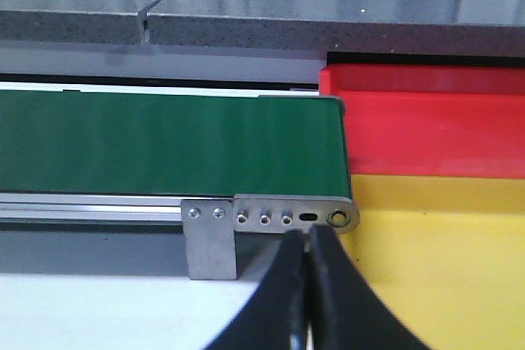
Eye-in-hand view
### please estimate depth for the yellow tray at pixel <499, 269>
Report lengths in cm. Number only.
34.5

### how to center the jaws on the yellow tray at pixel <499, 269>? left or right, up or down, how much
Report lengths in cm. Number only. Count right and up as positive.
13.4, -14.1

